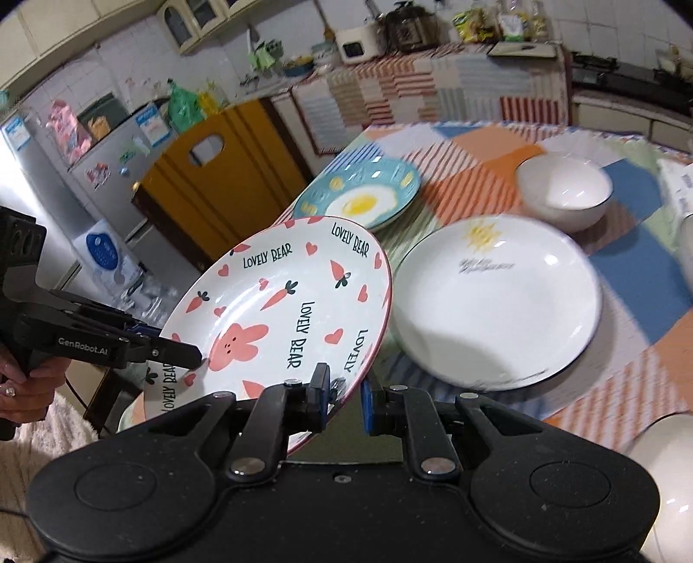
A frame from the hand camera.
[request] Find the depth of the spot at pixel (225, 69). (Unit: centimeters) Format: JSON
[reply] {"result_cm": 190.9}
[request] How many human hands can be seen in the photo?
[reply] One hand
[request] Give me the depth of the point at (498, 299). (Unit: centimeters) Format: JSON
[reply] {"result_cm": 28.6}
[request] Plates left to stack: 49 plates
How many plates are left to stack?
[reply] There are 49 plates left to stack.
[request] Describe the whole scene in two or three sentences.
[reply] A black gripper is holding up a white plate with a red rim, printed with carrots, hearts and the words "LOVELY BEAR". Behind it is a kitchen table with a colourful patchwork tablecloth, holding more plates and some bowls. Further back are a wooden chair, a fridge and a counter with kitchen items on it.
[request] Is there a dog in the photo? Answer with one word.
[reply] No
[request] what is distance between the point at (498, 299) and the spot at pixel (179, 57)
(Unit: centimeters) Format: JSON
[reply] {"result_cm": 265.9}
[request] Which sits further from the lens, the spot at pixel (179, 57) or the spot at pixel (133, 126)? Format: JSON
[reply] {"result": "spot at pixel (179, 57)"}
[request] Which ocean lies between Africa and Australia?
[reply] The Indian Ocean lies between Africa and Australia.
